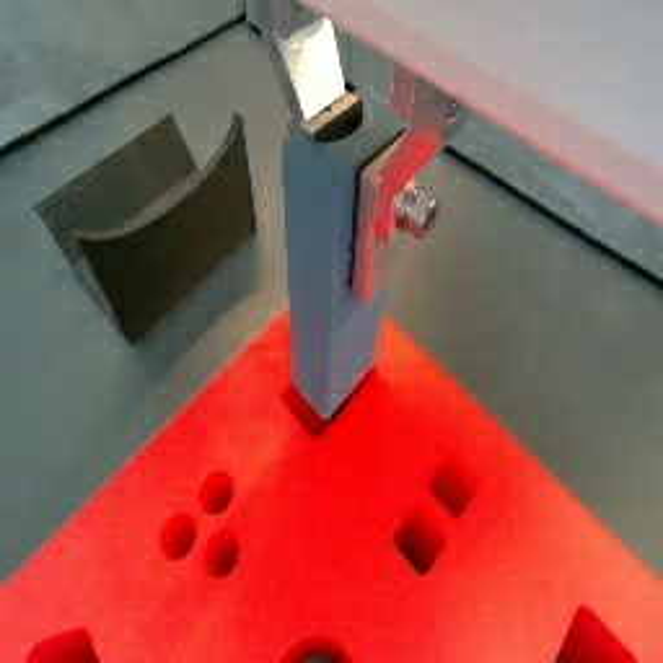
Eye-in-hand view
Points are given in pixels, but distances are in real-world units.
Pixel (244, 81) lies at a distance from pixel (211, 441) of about 34 centimeters.
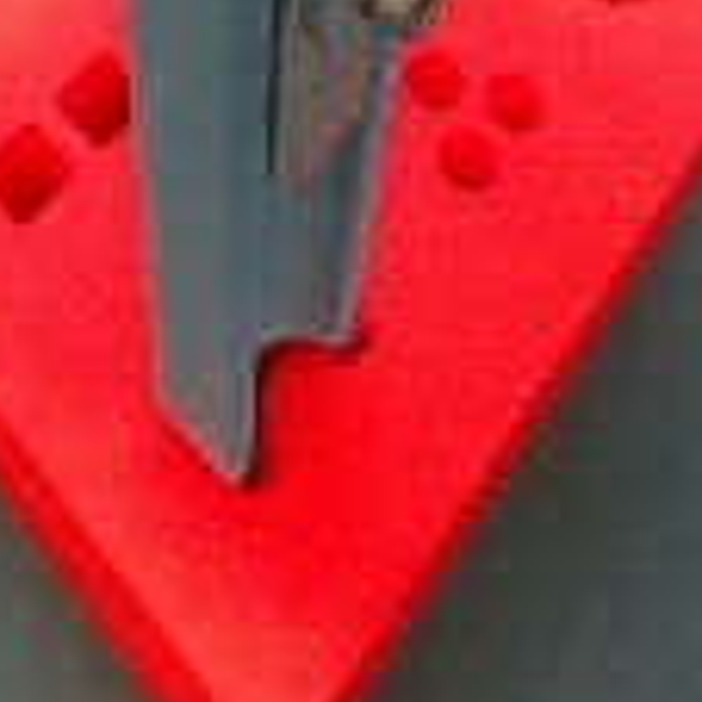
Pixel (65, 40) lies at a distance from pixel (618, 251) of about 14 centimeters.
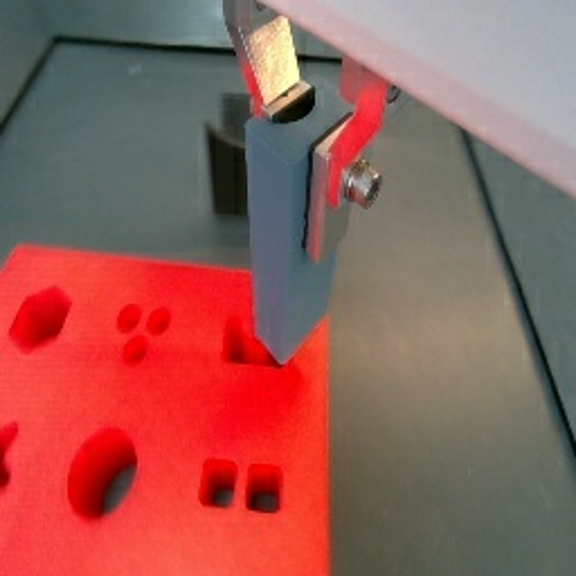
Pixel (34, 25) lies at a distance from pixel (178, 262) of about 39 centimeters.
